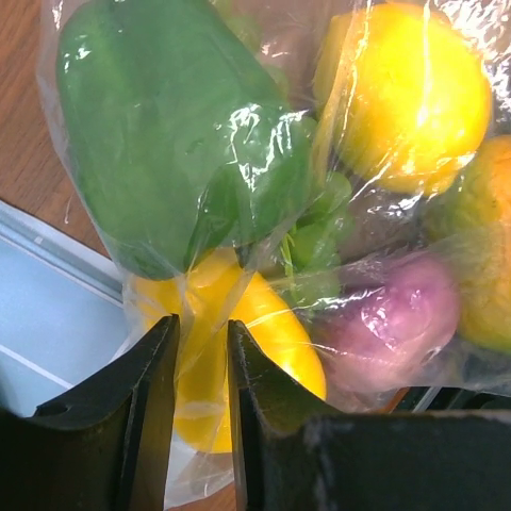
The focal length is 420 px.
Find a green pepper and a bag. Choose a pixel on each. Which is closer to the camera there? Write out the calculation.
Green pepper: at (190, 148), depth ≈ 12.1 cm
Bag: at (322, 172), depth ≈ 19.1 cm
Compare the depths: 12.1 < 19.1
Closer to the camera: green pepper
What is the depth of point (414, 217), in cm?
20.5
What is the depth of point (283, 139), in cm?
12.4
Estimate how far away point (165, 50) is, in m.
0.12
